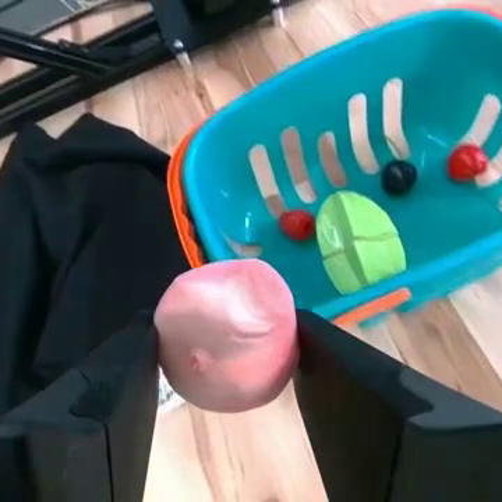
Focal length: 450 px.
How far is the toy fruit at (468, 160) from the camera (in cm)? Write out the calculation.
True size ≈ 2.5 cm
Endpoints: (468, 144), (468, 180)
Size in the image = 180 − 144 = 36 px
Depth = focal length × true size ÷ size in the image = 450 × 2.5 ÷ 36 = 31.2 cm
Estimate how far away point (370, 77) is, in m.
0.31
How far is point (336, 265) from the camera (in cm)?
29.2
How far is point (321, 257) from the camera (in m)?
0.33
